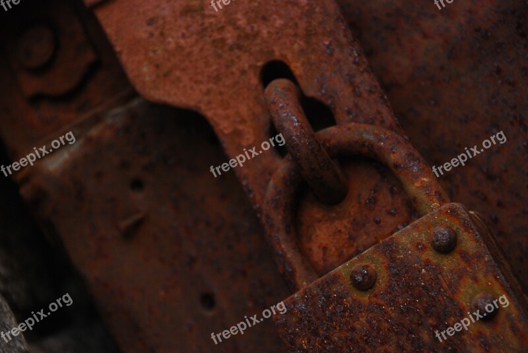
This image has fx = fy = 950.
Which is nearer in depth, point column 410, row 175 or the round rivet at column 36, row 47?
point column 410, row 175
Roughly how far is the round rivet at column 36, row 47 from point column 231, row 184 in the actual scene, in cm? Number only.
7
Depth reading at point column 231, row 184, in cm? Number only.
27
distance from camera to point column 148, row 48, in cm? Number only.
26
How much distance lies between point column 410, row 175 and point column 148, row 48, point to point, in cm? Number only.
8
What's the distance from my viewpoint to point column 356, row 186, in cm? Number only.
24
